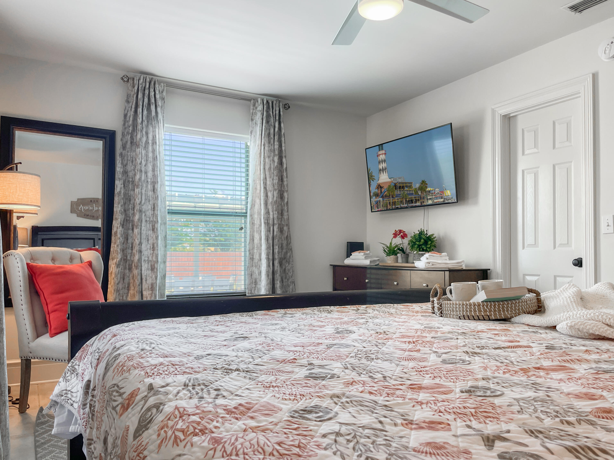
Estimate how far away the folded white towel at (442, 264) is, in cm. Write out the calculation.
Edges: (414, 263), (464, 263)
Real span ≈ 40.0 cm
Span in pixels = 464 - 414 = 50 px
Focal length ≈ 460 px
Distance = focal length * real span / span in pixels = 460 * 40.0 / 50 = 368.0 cm
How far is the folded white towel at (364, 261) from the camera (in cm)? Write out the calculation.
Edges: (344, 262), (379, 261)
Real span ≈ 35.0 cm
Span in pixels = sqrt((379 - 344)^2 + (262 - 261)^2) = 35 px
Distance = focal length * real span / span in pixels = 460 * 35.0 / 35 = 460.0 cm
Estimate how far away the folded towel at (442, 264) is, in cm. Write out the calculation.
Edges: (415, 264), (464, 263)
Real span ≈ 40.0 cm
Span in pixels = sqrt((464 - 415)^2 + (264 - 263)^2) = 49 px
Distance = focal length * real span / span in pixels = 460 * 40.0 / 49 = 375.5 cm
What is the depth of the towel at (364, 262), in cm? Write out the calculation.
Edges: (344, 262), (379, 261)
Real span ≈ 35.1 cm
Span in pixels = sqrt((379 - 344)^2 + (262 - 261)^2) = 35 px
Distance = focal length * real span / span in pixels = 460 * 35.1 / 35 = 461.3 cm
